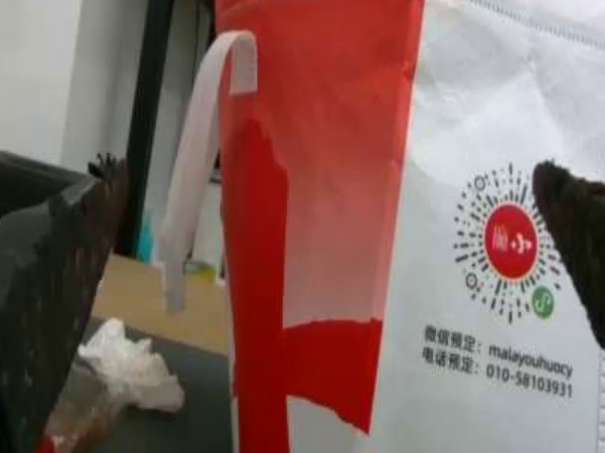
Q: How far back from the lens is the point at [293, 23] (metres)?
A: 0.224m
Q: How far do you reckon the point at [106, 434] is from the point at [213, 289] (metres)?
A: 0.412m
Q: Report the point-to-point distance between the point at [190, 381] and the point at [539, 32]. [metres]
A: 0.416m
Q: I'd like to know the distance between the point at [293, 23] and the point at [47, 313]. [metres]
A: 0.167m
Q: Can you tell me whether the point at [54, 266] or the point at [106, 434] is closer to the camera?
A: The point at [54, 266]
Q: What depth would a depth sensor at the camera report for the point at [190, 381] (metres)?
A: 0.508m
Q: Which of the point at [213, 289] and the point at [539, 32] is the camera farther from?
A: The point at [213, 289]
